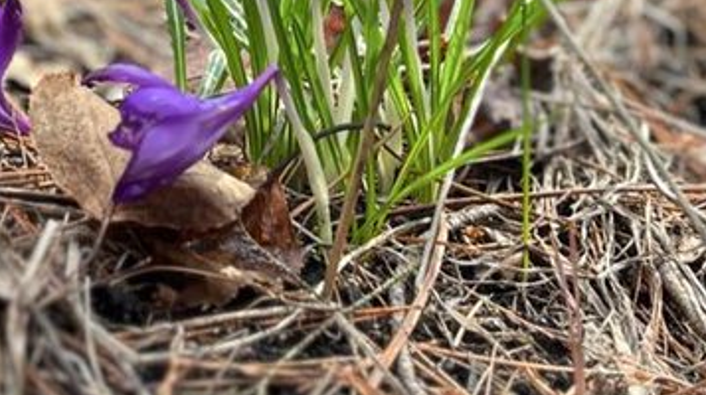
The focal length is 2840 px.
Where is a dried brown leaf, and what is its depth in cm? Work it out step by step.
Location: (105, 164)
Edge pixels: (28, 109), (226, 226)
Span in pixels = sqrt((226 - 28)^2 + (226 - 109)^2) = 230 px
Physical span: about 4.3 cm
Distance from the camera = focal length * physical span / span in pixels = 2840 * 4.3 / 230 = 53.1 cm
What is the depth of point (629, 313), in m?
0.567
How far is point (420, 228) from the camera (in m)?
0.577
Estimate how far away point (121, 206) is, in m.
0.532
